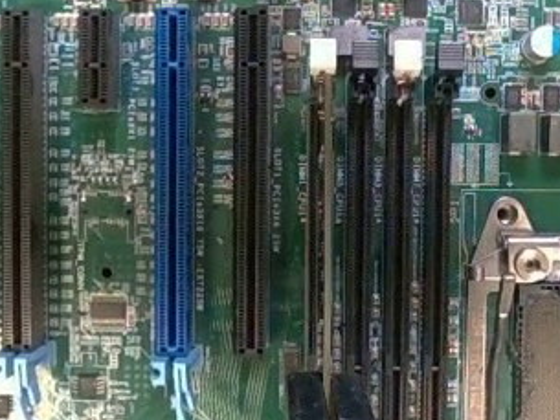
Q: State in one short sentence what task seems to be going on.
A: A gripper seems to be inserting or removing a memory module.
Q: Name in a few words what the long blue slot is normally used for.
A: Plugging in expansion cards
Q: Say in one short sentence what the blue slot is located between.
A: The long blue slot is between two long black slots.
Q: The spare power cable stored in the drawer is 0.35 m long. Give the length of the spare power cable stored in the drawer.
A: 0.35 m
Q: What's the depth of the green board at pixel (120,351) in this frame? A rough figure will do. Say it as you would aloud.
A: twenty centimetres
